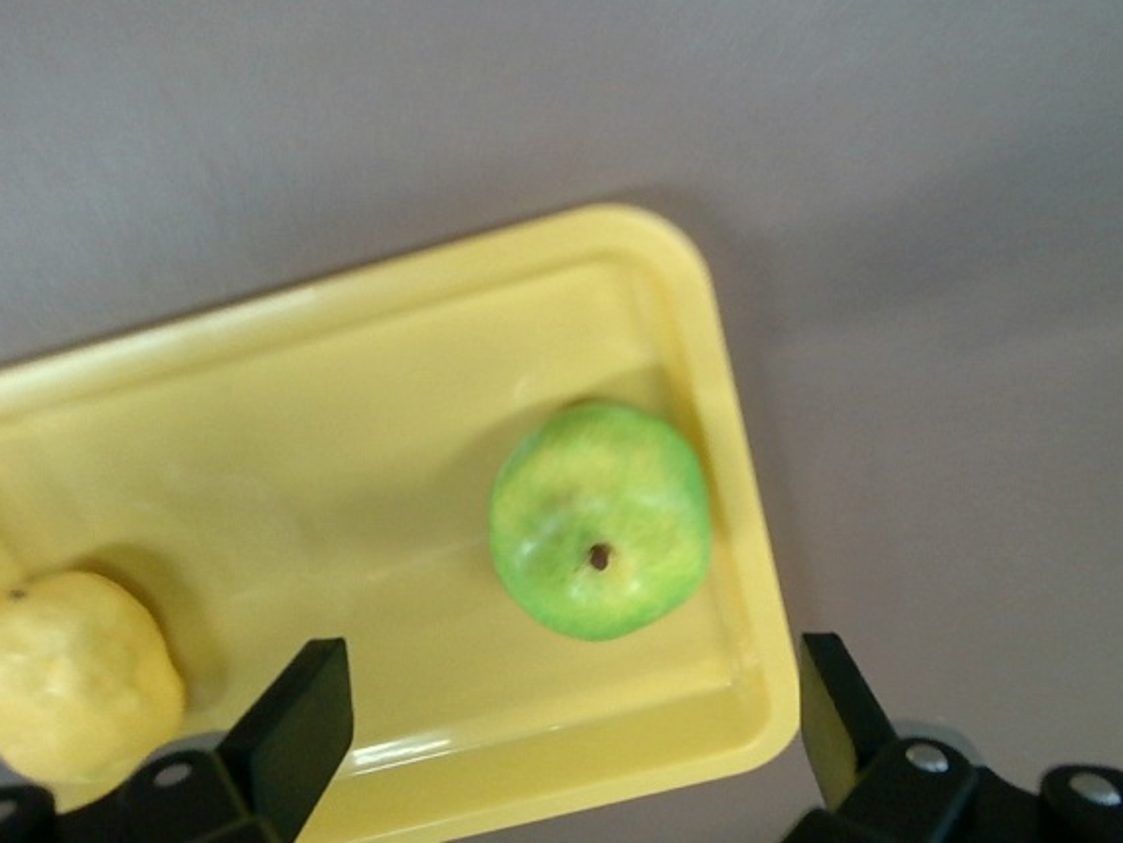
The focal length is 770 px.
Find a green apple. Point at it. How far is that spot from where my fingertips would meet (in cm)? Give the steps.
Where the fingertips would meet: at (576, 650), depth ≈ 16.4 cm
Green apple: at (602, 496), depth ≈ 25.1 cm
Ahead = object depth − fingertip depth = 25.1 − 16.4 = 8.7 cm
Right of the fingertips ≈ 0.3 cm
Down from the fingertips ≈ -1.9 cm
Straight-line distance = √(ahead² + right² + down²) = √(8.7² + 0.3² + (-1.9)²) = 8.9 cm
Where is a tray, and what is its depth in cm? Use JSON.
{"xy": [273, 462], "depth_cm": 30.8}
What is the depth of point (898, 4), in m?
0.26
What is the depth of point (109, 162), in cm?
26.7
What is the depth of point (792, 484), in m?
0.33
